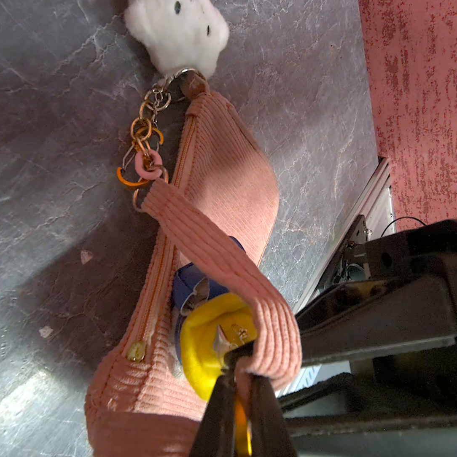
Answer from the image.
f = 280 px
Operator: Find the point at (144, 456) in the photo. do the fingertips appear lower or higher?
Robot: higher
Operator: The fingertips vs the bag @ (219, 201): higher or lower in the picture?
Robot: lower
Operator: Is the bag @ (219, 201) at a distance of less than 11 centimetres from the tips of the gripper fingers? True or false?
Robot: false
